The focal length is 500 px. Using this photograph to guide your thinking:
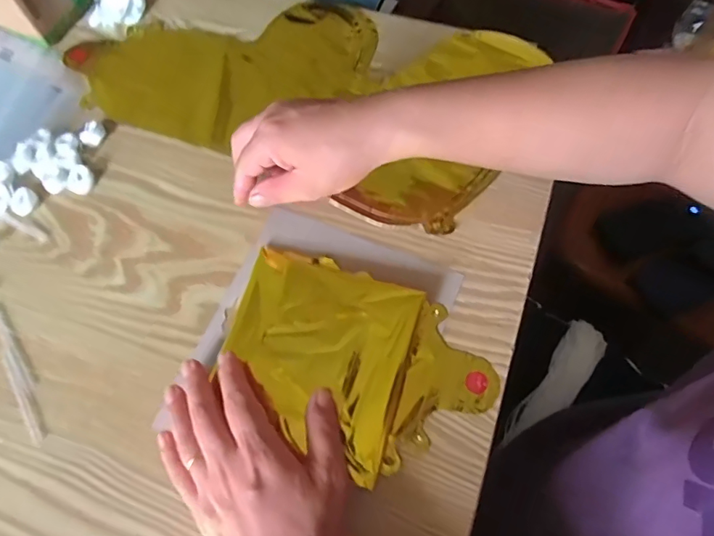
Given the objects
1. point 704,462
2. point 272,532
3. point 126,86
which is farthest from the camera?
point 126,86

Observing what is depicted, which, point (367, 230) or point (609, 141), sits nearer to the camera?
point (609, 141)

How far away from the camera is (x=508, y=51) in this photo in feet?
1.530

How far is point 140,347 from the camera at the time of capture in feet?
1.244

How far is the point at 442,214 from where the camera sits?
0.406m

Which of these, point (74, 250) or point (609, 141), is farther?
point (74, 250)

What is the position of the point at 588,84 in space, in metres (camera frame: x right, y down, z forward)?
(0.143, -0.113, 0.310)

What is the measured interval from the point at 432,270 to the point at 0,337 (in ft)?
1.114

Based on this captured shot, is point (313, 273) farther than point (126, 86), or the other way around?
point (126, 86)

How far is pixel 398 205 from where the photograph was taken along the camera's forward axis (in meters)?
0.413

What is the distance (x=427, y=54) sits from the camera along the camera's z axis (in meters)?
0.470

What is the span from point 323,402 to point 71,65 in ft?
1.361

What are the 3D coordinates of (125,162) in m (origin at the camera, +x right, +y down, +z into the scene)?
(-0.205, -0.094, 0.447)

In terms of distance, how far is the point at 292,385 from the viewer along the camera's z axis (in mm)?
354

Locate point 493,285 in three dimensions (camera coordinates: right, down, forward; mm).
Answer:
(103, 14, 382)

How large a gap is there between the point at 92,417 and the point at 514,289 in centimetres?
32.3

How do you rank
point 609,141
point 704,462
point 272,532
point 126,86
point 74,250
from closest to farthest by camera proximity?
point 704,462, point 272,532, point 609,141, point 74,250, point 126,86

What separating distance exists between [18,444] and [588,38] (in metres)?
1.018

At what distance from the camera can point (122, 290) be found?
0.397 m

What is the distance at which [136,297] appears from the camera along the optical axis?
0.395 m

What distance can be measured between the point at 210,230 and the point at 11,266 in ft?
0.541

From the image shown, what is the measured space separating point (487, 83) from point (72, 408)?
36.9cm

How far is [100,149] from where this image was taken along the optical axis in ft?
1.489
